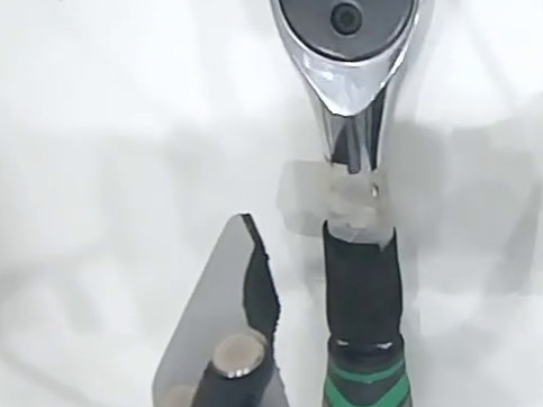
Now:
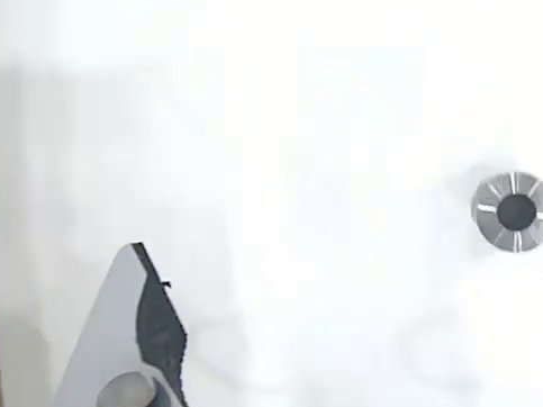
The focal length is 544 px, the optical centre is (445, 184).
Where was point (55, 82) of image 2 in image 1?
out of view
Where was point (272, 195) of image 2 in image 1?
out of view
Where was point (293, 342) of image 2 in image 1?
[161, 186]
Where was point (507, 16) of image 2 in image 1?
out of view
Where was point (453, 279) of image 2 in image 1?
[519, 69]
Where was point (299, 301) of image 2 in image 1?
[160, 104]
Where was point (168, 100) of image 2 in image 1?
out of view
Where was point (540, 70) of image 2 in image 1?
out of view
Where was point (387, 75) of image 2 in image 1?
out of view
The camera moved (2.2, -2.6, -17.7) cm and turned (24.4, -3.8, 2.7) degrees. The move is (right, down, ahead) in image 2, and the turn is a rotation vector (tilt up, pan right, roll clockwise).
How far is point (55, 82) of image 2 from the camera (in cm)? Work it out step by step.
Match in image 1: out of view, so can't triangulate
Depth ≈ 30.3 cm
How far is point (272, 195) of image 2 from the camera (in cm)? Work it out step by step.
Match in image 1: out of view, so can't triangulate
Depth ≈ 30.5 cm
